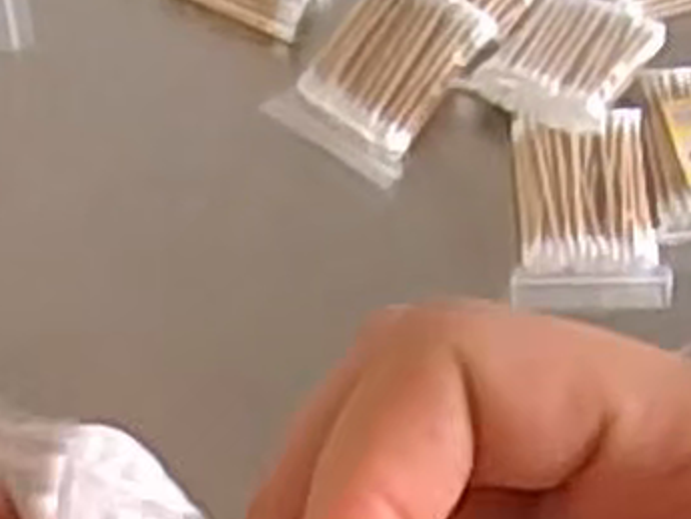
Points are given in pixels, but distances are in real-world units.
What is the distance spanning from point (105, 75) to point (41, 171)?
5.4 centimetres

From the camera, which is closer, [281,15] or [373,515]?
[373,515]

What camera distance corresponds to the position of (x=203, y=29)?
69.9 centimetres

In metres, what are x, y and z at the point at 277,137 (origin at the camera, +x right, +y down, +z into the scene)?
(-0.029, -0.052, 0.678)

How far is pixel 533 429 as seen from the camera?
197 mm

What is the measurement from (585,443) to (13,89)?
0.524 metres

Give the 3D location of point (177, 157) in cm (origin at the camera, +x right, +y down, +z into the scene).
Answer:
(-7.2, -4.4, 67.5)

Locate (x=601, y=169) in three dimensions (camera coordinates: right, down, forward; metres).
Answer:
(0.107, -0.038, 0.669)

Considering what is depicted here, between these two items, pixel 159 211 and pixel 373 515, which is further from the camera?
pixel 159 211

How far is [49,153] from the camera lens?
671mm

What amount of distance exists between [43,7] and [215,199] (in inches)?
4.76

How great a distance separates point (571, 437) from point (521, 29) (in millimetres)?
510

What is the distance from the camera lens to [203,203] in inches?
26.37

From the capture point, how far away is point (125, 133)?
0.679m

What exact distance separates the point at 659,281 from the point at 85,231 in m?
0.238

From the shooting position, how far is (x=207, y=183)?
0.672 m

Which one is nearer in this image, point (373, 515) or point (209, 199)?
point (373, 515)

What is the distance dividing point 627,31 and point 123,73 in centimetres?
21.9

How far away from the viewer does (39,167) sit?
667 millimetres

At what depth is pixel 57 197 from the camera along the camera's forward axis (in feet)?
2.178

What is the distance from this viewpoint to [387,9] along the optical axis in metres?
0.684
